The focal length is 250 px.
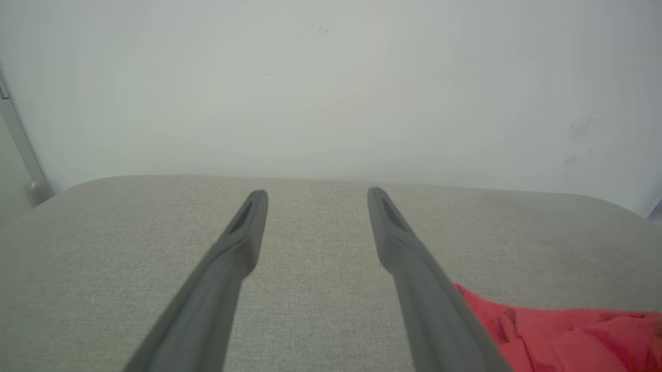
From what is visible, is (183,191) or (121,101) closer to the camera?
(183,191)

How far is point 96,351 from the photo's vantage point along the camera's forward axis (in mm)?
177

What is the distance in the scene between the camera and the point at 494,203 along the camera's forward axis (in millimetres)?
445

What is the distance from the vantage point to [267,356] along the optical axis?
188 millimetres

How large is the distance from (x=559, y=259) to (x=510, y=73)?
1.506 ft

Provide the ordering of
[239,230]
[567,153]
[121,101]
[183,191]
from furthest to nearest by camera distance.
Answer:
[567,153] > [121,101] > [183,191] > [239,230]

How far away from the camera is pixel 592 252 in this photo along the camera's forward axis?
1.105 ft

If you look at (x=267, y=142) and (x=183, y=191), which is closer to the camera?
(x=183, y=191)

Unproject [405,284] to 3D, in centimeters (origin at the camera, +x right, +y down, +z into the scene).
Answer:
(2.1, 3.0, 7.0)

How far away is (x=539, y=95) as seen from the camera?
2.034 feet

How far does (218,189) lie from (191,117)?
0.256m

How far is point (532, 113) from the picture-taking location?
0.641 m

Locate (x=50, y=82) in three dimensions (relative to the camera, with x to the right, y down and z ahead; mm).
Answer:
(-590, -197, 500)

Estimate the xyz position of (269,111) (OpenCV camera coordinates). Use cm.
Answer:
(-13.7, -14.7, 57.1)

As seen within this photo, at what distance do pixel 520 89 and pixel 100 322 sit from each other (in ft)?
2.746

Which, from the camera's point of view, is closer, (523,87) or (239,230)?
(239,230)

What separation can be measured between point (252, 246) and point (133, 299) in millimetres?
217

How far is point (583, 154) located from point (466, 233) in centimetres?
68.2

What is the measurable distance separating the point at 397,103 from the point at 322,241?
0.412 m

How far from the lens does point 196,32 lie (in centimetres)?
48.8

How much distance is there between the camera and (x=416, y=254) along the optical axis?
0.236 feet

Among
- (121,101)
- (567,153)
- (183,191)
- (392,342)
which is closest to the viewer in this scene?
(392,342)

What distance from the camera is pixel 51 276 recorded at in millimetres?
227
